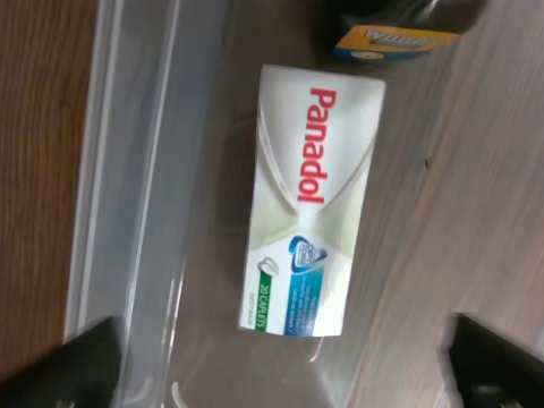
In the real world, the longest dimension of the box at 311,204 is about 122 millimetres.
Edge to edge, the box at 311,204 spans 49 millimetres.
Of the container at 130,170 and the box at 311,204, the camera is closer to the box.
The estimated distance from the container at 130,170 to the box at 311,204 is 97 millimetres.
